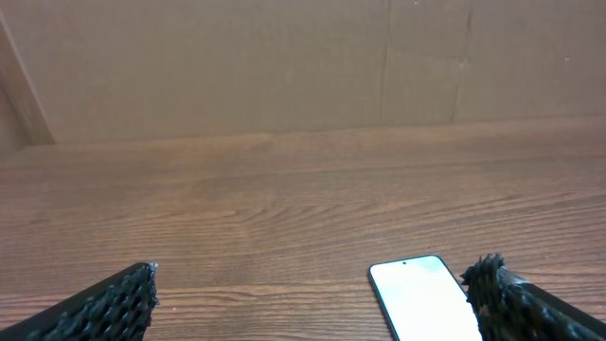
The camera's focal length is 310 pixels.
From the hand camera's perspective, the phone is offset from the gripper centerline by 5.9 inches down.
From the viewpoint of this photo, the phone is 10.2 inches away.
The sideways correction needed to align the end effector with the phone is 4.2 inches to the right.
